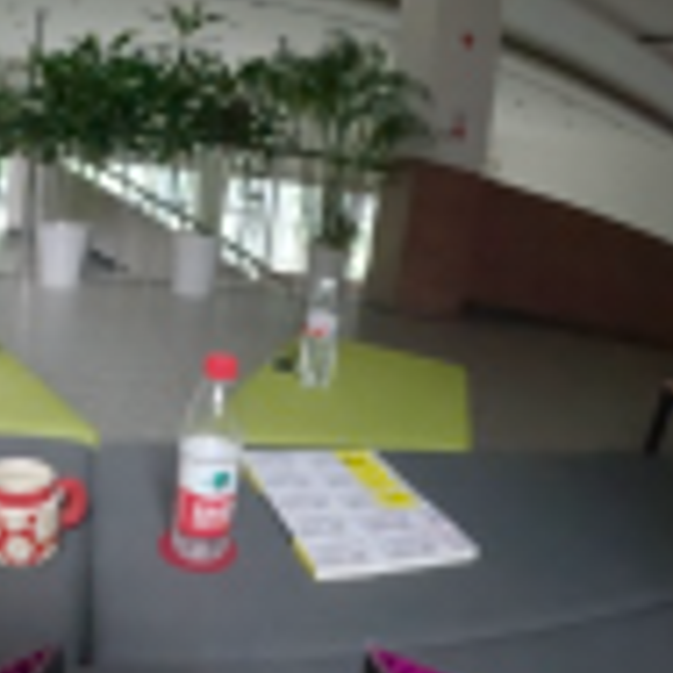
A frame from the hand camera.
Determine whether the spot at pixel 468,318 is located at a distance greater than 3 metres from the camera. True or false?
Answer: True
